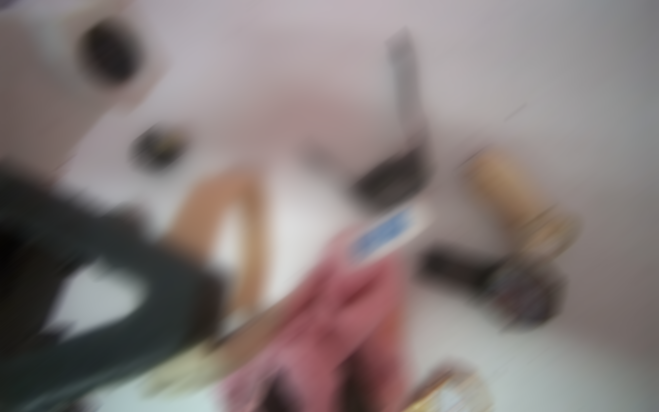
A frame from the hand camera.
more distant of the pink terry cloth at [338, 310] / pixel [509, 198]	pixel [509, 198]
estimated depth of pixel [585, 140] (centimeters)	16.2
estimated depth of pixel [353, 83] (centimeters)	23.7
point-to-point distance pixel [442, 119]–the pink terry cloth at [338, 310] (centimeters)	18.9
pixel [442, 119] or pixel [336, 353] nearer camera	pixel [336, 353]
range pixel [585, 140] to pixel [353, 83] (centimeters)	18.5
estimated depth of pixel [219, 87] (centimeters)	31.0
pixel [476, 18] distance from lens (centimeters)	20.5
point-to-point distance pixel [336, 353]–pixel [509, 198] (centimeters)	14.7
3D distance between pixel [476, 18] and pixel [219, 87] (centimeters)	29.3
